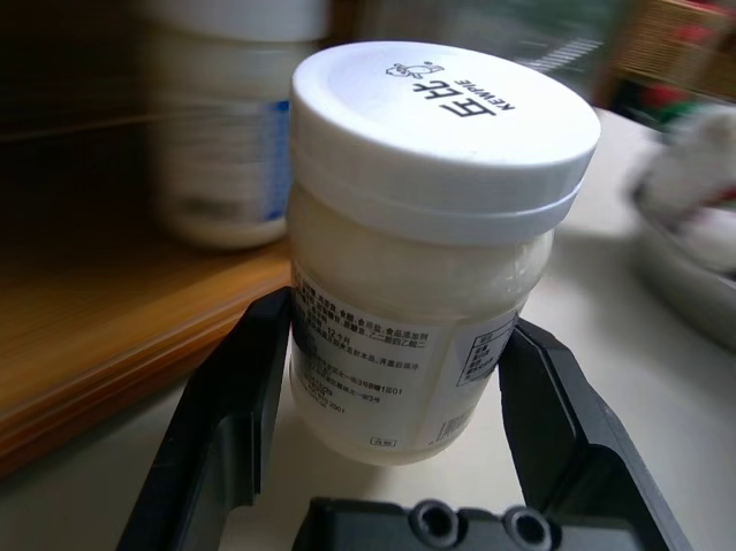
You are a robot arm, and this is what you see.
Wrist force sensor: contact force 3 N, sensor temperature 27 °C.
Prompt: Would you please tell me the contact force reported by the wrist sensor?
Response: 3 N

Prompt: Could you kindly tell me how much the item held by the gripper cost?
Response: I can't tell from the photo.

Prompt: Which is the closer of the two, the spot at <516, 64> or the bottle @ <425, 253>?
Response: the bottle @ <425, 253>

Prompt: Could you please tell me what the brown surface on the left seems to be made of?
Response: Wood

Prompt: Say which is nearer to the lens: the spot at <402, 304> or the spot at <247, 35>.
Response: the spot at <402, 304>

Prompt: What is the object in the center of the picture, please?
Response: A jar with a white lid

